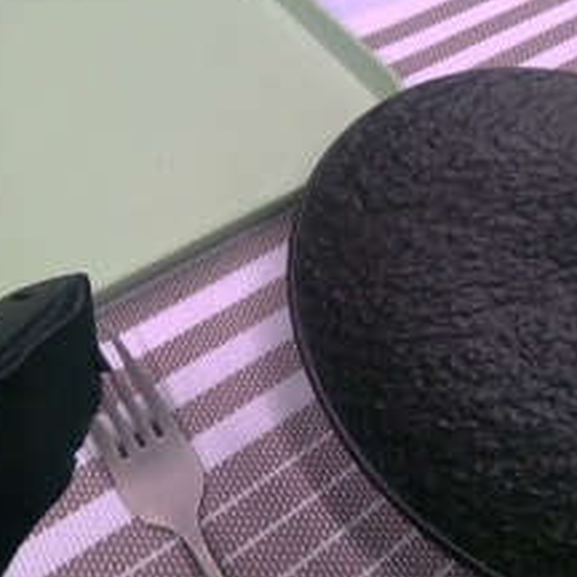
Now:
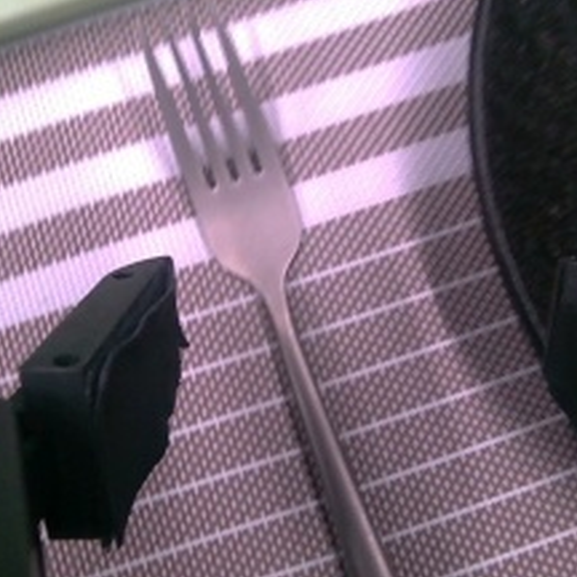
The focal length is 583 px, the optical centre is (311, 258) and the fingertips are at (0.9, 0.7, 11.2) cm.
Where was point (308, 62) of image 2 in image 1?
[184, 347]
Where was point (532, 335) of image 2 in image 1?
[394, 505]
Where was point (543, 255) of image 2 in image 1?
[378, 438]
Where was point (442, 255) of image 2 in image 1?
[316, 462]
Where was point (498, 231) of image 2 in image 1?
[342, 429]
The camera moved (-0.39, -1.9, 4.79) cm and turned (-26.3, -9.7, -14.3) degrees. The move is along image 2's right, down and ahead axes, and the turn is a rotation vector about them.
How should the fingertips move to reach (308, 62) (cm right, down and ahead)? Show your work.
In image 1: (184, 347)
Lens distortion: small, but the parallax is too slight for a reliable depth
Depth ≈ 14.8 cm
Right of the camera = (x − centre x) × depth / focal length = (308 − 311) × 14.8 / 583 = -0.1 cm
Down from the camera = (y − centre y) × depth / focal length = (62 − 258) × 14.8 / 583 = -5.0 cm
Offset = (right, down, depth) − fingertips = (-0.1, -5.0, 14.8) − (0.9, 0.7, 11.2) = (-1.0, -5.7, 3.6) cm
Between the fingers? no
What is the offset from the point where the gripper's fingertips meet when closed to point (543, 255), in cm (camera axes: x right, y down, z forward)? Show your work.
In image 1: (378, 438)
Lens distortion: small
Corrected for the turn = (378, 438) rotated by (26.3, 9.7, 14.3) degrees = (464, 191)
Shift in x = 464 − 543 = -79 px
Pixels from centre = 464 − 311 = 153 px
Depth = (focal length × move right − pixels from centre × move ahead) / shift = (583 × (-0.39) − 153 × 4.79) / (-79) = (-227.37 − 732.87) / (-79) = -960.24 / (-79) = 12.2 cm
Right of the camera = (x − centre x) × depth / focal length = (543 − 311) × 12.2 / 583 = 4.9 cm
Down from the camera = (y − centre y) × depth / focal length = (255 − 258) × 12.2 / 583 = -0.1 cm
Offset = (right, down, depth) − fingertips = (4.9, -0.1, 12.2) − (0.9, 0.7, 11.2) = (4.0, -0.8, 1.0) cm
Between the fingers? maybe
